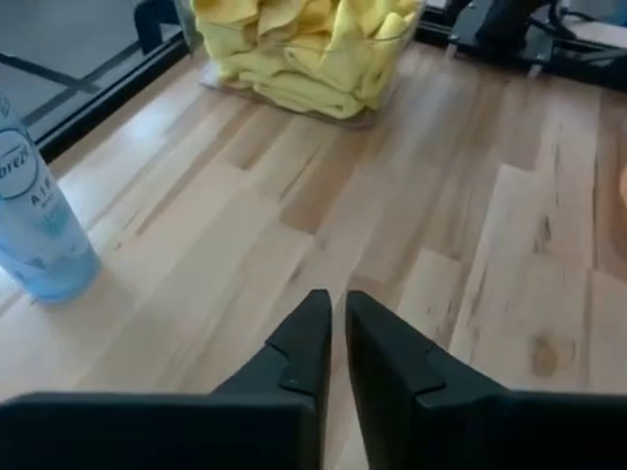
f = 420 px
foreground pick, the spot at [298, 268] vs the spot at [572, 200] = spot at [298, 268]
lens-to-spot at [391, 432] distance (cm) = 6.7
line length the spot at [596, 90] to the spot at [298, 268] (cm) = 45.7
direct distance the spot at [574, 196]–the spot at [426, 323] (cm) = 21.8
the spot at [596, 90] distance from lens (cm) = 53.2
